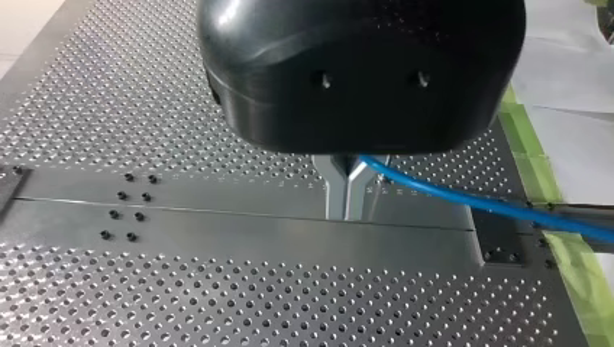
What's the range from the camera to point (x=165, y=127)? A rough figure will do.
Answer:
64 cm
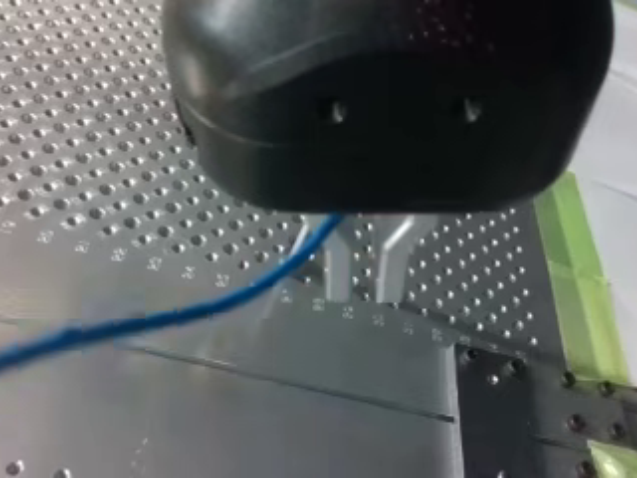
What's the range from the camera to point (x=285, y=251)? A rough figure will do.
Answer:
38 cm
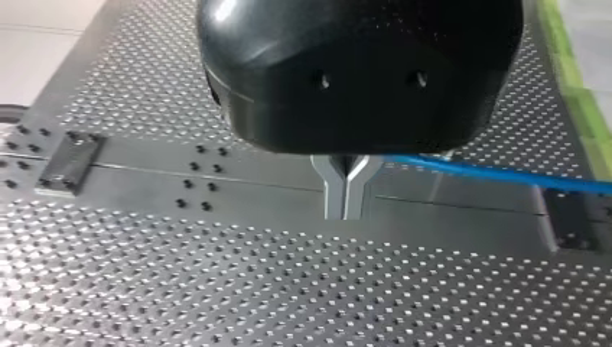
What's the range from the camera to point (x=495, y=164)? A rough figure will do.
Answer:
60 cm
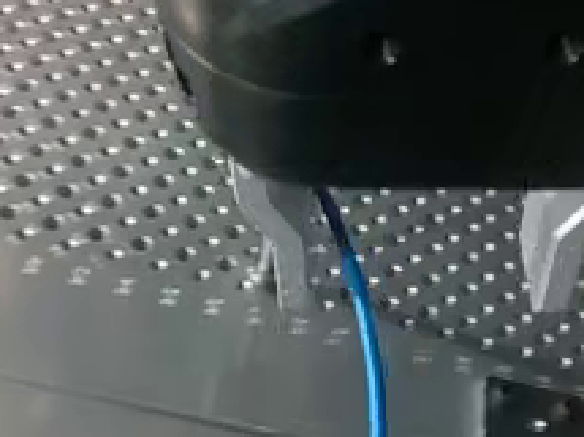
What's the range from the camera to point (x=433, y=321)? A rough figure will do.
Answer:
39 cm
